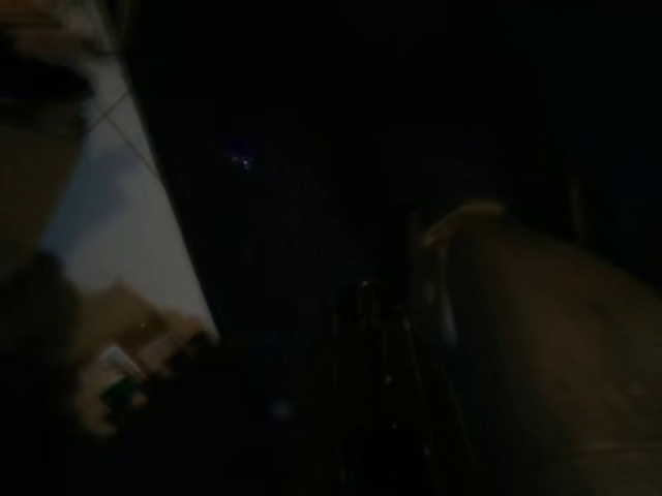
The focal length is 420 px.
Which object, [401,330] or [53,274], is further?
[53,274]

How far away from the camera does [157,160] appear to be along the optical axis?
70.6cm

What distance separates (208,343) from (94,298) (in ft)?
0.82

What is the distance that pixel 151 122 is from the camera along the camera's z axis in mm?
687

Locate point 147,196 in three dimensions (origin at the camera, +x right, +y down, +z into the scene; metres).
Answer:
(-0.326, -0.093, 0.722)

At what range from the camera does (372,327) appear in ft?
0.28

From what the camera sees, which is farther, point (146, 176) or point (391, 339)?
point (146, 176)

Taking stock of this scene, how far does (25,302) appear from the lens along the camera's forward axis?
32.17 inches

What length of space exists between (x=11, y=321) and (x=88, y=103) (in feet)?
1.60

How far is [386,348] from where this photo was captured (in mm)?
81

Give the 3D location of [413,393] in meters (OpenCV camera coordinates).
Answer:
(0.014, 0.025, 0.072)

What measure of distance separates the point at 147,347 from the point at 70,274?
23.7cm

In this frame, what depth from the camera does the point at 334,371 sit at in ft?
0.26

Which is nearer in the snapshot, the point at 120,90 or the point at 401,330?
the point at 401,330

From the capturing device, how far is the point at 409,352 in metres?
0.08

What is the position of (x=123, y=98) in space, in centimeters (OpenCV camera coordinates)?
(-34.8, -25.2, 67.9)

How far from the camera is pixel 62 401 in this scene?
76.1 centimetres

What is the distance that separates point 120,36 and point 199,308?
47.8cm

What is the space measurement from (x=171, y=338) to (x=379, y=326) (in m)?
0.75

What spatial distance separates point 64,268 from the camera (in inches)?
31.24

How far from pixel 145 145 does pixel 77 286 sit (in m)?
0.33
